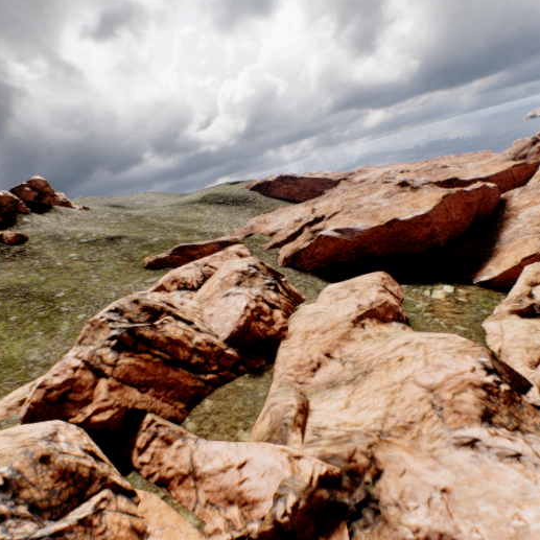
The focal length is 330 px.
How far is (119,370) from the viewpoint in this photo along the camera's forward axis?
24450 mm

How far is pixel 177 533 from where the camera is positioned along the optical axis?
17274 millimetres

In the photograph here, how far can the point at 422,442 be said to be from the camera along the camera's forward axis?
20097 millimetres

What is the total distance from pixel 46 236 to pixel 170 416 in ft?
166

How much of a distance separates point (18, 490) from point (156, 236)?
53.8 meters

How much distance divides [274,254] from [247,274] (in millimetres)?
19252

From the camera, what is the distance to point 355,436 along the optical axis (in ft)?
69.2

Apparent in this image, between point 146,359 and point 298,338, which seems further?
point 298,338

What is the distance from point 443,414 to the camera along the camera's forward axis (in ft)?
67.4

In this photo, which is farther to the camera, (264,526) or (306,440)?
(306,440)

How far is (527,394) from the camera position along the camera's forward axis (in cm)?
2328

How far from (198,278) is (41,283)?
22.5 meters

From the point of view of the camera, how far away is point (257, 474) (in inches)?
759

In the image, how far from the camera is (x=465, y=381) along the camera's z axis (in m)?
21.0

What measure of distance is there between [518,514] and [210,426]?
18.2 m

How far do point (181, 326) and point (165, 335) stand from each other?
2386mm

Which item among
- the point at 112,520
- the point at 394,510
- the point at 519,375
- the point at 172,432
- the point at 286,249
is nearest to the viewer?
the point at 112,520

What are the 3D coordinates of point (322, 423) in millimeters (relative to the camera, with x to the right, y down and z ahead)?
(3605, 10845, 23198)

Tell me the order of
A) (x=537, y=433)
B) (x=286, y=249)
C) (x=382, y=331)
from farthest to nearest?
1. (x=286, y=249)
2. (x=382, y=331)
3. (x=537, y=433)

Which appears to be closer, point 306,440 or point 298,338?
point 306,440

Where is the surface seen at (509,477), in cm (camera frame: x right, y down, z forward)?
(1162, 1021, 1664)

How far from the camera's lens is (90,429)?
21757 millimetres

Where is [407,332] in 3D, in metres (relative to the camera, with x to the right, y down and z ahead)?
(12.03, 5.63, 30.13)
